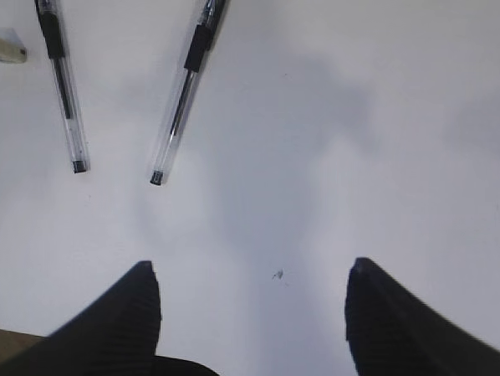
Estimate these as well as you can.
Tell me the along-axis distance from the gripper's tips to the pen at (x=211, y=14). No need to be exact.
Close to 0.20 meters.

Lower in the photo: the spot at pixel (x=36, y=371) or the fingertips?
The spot at pixel (x=36, y=371) is lower in the photo.

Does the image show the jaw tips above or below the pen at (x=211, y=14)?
In the image, the jaw tips are below the pen at (x=211, y=14).

